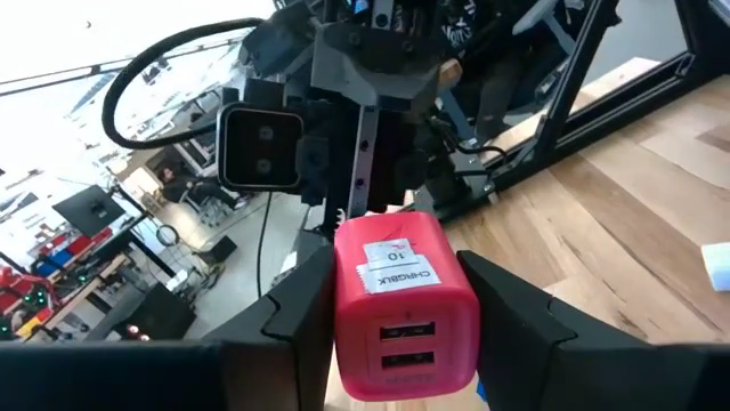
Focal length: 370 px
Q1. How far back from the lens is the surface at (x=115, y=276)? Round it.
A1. 11 feet

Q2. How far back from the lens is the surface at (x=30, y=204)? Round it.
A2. 11 feet

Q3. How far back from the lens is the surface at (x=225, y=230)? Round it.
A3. 16 feet

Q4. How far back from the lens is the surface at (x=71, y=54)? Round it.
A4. 13 feet

